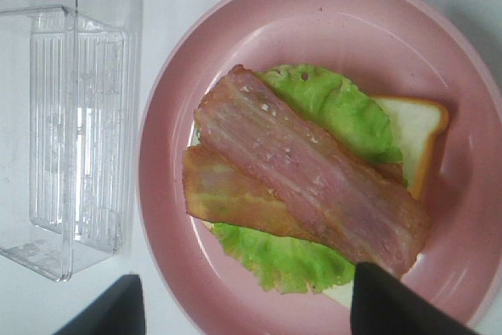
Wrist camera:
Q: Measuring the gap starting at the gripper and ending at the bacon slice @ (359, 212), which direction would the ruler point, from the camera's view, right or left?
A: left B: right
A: B
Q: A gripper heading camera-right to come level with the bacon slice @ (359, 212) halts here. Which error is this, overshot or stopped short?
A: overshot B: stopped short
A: B
